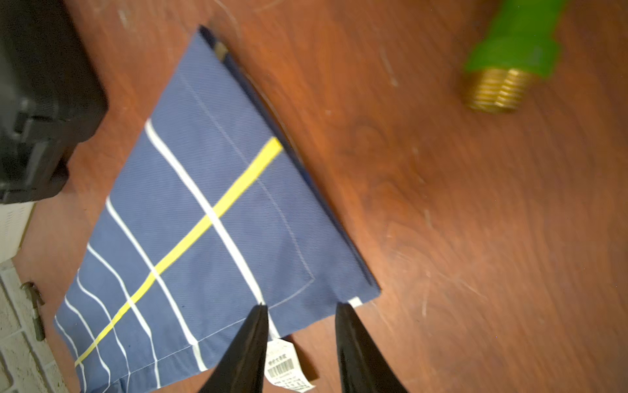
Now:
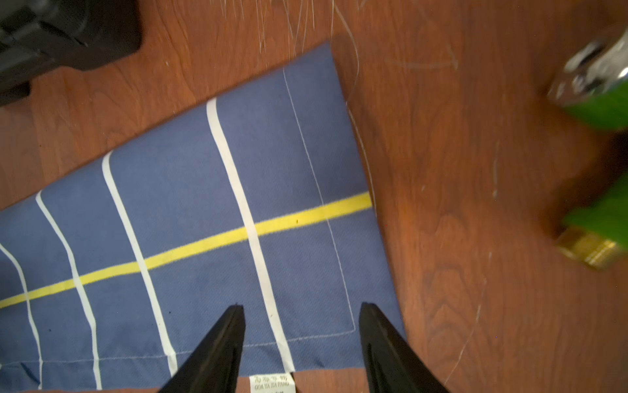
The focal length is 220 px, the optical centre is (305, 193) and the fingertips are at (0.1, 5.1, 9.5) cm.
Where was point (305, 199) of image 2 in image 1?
[235, 168]
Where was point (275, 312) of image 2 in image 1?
[254, 282]
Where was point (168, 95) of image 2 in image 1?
[134, 131]
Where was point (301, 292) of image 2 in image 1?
[265, 256]
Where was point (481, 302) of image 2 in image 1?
[426, 205]
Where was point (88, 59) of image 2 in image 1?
[78, 130]
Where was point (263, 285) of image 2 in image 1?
[236, 259]
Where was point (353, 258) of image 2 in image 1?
[289, 205]
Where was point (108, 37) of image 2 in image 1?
[78, 108]
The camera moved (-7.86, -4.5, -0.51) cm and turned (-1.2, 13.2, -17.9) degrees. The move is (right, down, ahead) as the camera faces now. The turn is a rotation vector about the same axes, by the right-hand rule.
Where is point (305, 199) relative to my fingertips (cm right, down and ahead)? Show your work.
Same point in image 1: (235, 168)
Lens distortion: small
Corrected for the turn = (235, 168) rotated by (1.2, -13.2, 17.9) degrees = (188, 130)
Parallax in x = 188 − 305 = -117 px
Pixels from centre = 188 − 305 = -117 px
Depth = (focal length × move right − pixels from centre × move ahead) ÷ parallax = (220 × (-7.86) − (-117) × (-0.51)) ÷ (-117) = (-1729.2 − 59.67) ÷ (-117) = -1788.87 ÷ (-117) = 15.3 cm
Right of the camera = (x − centre x) × depth ÷ focal length = (305 − 305) × 15.3 ÷ 220 = 0.0 cm
Down from the camera = (y − centre y) × depth ÷ focal length = (199 − 193) × 15.3 ÷ 220 = 0.4 cm
From the fingertips = (right, down, depth) − fingertips = (0.0, 0.4, 15.3) − (0.1, 5.1, 9.5) = (-0.1, -4.7, 5.8) cm
Is that point where the fingertips would close? no
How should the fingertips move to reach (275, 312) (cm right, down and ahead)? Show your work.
Same point in image 1: (254, 282)
Lens distortion: small
Corrected for the turn = (254, 282) rotated by (1.2, -13.2, 17.9) degrees = (170, 255)
Parallax in x = 170 − 275 = -105 px
Pixels from centre = 170 − 305 = -135 px
Depth = (focal length × move right − pixels from centre × move ahead) ÷ parallax = (220 × (-7.86) − (-135) × (-0.51)) ÷ (-105) = (-1729.2 − 68.85) ÷ (-105) = -1798.05 ÷ (-105) = 17.1 cm
Right of the camera ≈ -2.3 cm
Down from the camera ≈ 8.6 cm
From the fingertips = (right, down, depth) − fingertips = (-2.3, 8.6, 17.1) − (0.1, 5.1, 9.5) = (-2.4, 3.5, 7.6) cm
Is that point where the fingertips would close? no
